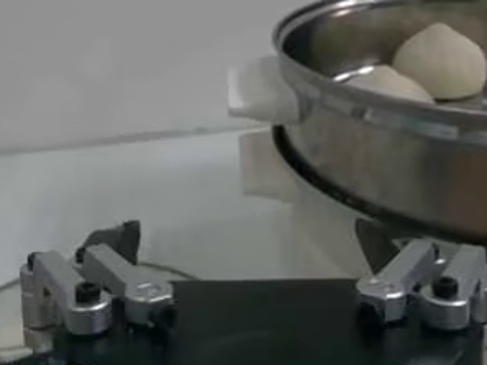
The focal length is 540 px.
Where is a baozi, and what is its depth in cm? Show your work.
Pixel: (440, 58)
Edge pixels: (410, 38), (481, 89)
Size in the image = sqrt((481 - 410)^2 + (89 - 38)^2) = 87 px
Physical size: about 6.9 cm
Distance from the camera = focal length * physical size / size in the image = 540 * 6.9 / 87 = 42.8 cm
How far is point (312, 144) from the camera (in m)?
0.332
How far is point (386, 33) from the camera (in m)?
0.467
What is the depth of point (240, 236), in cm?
52.8
